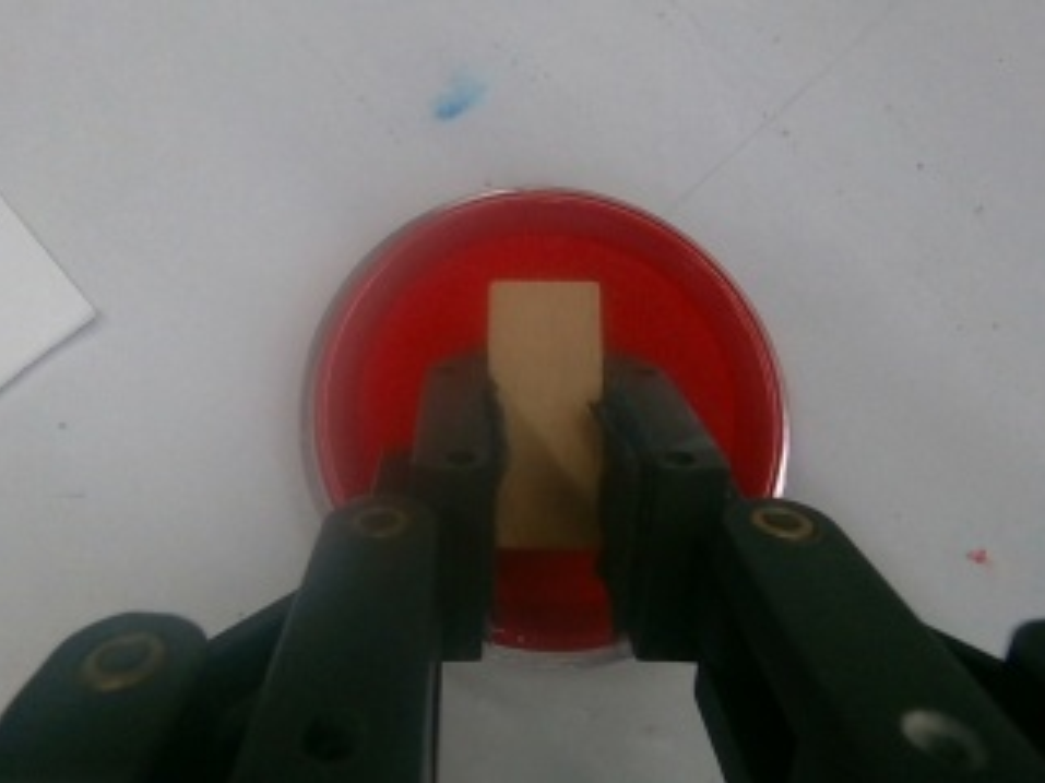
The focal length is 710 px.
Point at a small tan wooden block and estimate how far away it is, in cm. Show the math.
Position in the image: (545, 312)
Edges: (545, 283), (545, 545)
Apparent span = 545 - 283 = 262 px
Actual span ≈ 3.4 cm
Distance from the camera = focal length * actual span / apparent span = 710 * 3.4 / 262 = 9.2 cm
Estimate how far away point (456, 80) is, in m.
0.145
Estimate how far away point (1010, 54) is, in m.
0.154
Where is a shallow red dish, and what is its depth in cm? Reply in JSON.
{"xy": [542, 237], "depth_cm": 12.4}
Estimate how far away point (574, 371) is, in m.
0.092
